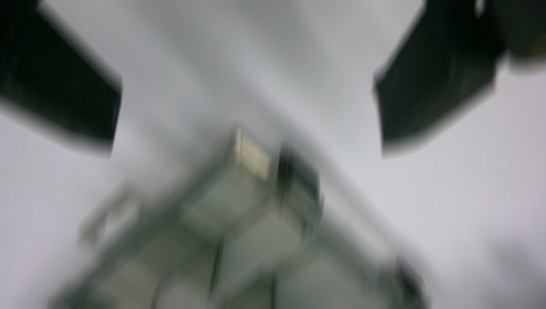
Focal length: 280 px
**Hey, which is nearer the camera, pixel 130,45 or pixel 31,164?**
Pixel 130,45.

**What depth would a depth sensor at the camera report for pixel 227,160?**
~11.0 cm.

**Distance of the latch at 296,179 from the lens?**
~12.8 cm.

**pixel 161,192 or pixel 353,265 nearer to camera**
Pixel 353,265.

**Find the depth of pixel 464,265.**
~19.6 cm.

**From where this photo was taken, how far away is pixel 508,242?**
~18.5 cm.

